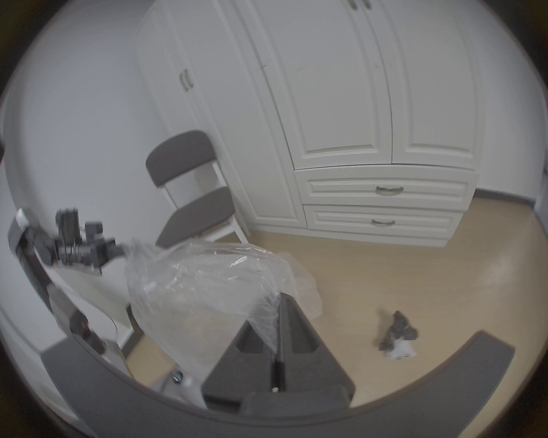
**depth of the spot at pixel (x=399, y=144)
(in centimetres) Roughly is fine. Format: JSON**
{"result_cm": 38}

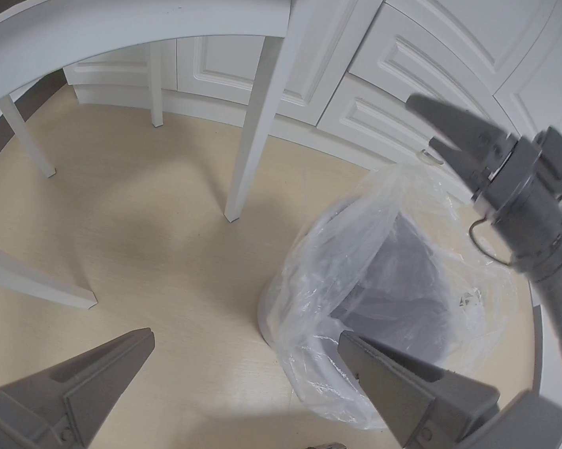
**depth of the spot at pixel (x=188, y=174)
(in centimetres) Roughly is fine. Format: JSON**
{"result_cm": 45}

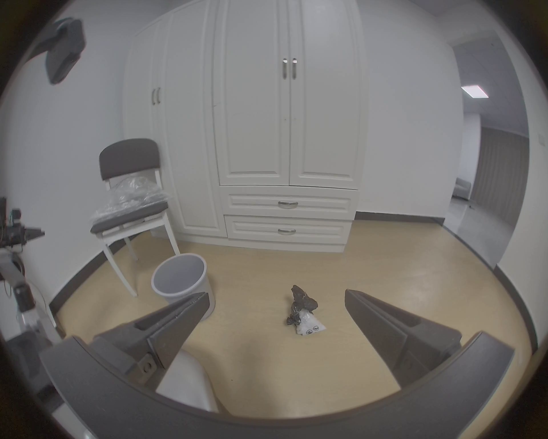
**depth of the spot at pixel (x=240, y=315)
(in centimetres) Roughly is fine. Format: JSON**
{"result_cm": 57}

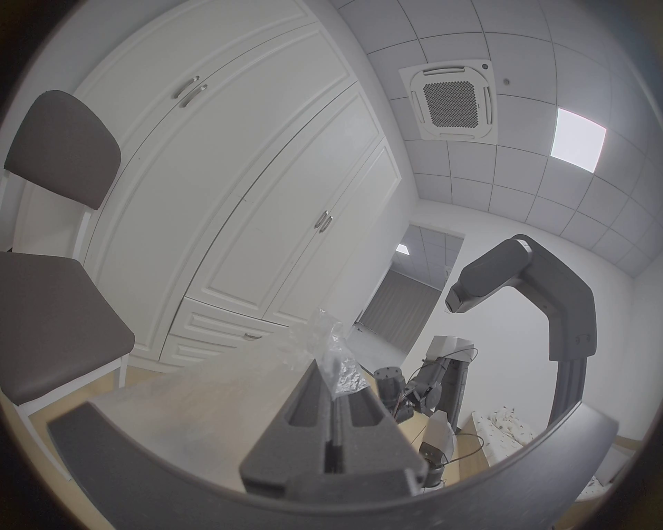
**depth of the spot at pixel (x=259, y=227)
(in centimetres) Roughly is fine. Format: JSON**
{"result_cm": 70}

